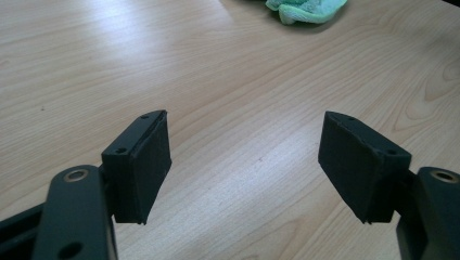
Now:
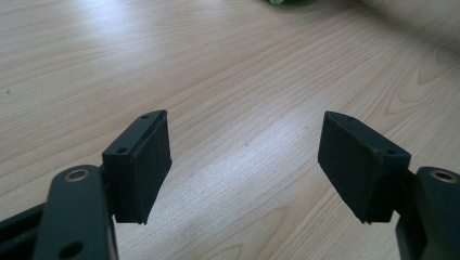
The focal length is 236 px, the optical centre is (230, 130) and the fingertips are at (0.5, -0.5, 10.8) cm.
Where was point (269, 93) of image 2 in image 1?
[281, 110]
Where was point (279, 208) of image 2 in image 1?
[292, 221]
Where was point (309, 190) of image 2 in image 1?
[320, 203]
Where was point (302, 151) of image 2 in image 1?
[313, 166]
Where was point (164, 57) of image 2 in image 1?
[182, 76]
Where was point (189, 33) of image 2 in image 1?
[204, 53]
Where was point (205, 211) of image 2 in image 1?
[223, 223]
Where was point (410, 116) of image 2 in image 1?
[418, 133]
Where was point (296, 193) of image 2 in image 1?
[308, 206]
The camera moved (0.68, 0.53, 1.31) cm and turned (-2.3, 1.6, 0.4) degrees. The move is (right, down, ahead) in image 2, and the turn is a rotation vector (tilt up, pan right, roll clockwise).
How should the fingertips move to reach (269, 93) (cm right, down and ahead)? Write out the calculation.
In image 1: (281, 110)
Lens distortion: small
Corrected for the turn = (281, 110) rotated by (2.3, -1.6, -0.4) degrees = (274, 100)
Parallax in y = 100 - 93 = 7 px, too small to triangulate
Depth: about 22.0 cm
Right of the camera = (x - centre x) * depth / focal length = (269 - 230) * 22.0 / 236 = 3.6 cm
Down from the camera = (y - centre y) * depth / focal length = (93 - 130) * 22.0 / 236 = -3.4 cm
Offset = (right, down, depth) - fingertips = (3.6, -3.4, 22.0) - (0.5, -0.5, 10.8) = (3.1, -2.9, 11.2) cm
Is that point where the fingertips would close? no
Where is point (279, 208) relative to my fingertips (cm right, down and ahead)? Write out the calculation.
In image 1: (292, 221)
Lens distortion: small
Corrected for the turn = (292, 221) rotated by (2.3, -1.6, -0.4) degrees = (285, 209)
Parallax in x = 285 - 279 = 6 px, too small to triangulate
Depth: about 16.0 cm
Right of the camera = (x - centre x) * depth / focal length = (279 - 230) * 16.0 / 236 = 3.3 cm
Down from the camera = (y - centre y) * depth / focal length = (208 - 130) * 16.0 / 236 = 5.3 cm
Offset = (right, down, depth) - fingertips = (3.3, 5.3, 16.0) - (0.5, -0.5, 10.8) = (2.8, 5.8, 5.2) cm
Is that point where the fingertips would close? no
